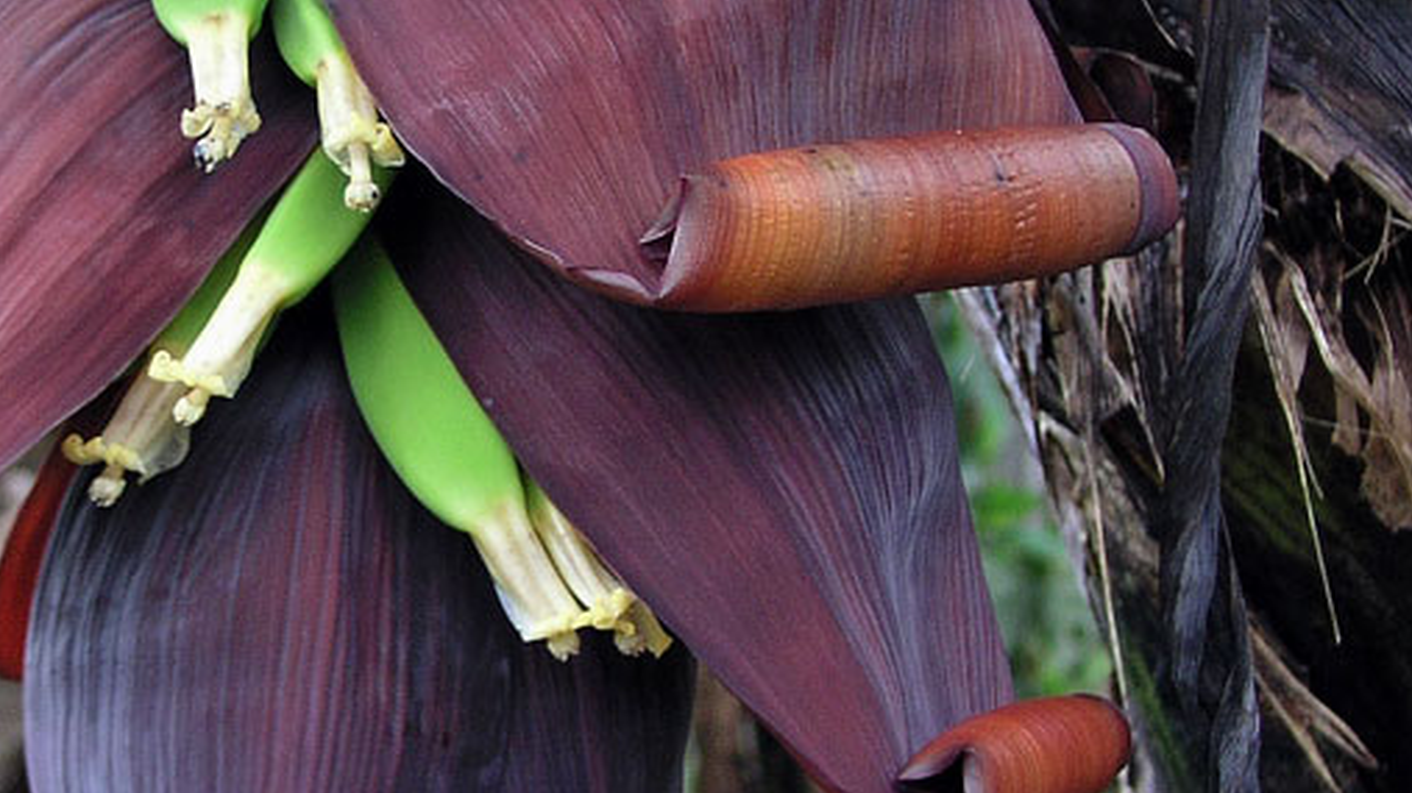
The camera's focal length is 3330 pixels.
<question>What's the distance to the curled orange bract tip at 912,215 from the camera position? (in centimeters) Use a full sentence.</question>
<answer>The curled orange bract tip at 912,215 lies at roughly 64.4 cm from the camera.</answer>
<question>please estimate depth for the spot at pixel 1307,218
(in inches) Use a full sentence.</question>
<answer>From the viewpoint of this photo, the spot at pixel 1307,218 is 34.8 in away.</answer>
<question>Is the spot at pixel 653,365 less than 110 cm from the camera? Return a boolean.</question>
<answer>True</answer>
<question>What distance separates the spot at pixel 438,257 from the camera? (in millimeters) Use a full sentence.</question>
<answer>From the lens, the spot at pixel 438,257 is about 717 mm away.</answer>
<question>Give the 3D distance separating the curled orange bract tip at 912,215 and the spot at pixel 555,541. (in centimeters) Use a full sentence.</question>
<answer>The segment joining the curled orange bract tip at 912,215 and the spot at pixel 555,541 has a length of 11.0 cm.</answer>
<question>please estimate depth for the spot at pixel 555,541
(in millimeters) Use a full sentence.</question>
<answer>The spot at pixel 555,541 sits 697 mm from the camera.</answer>
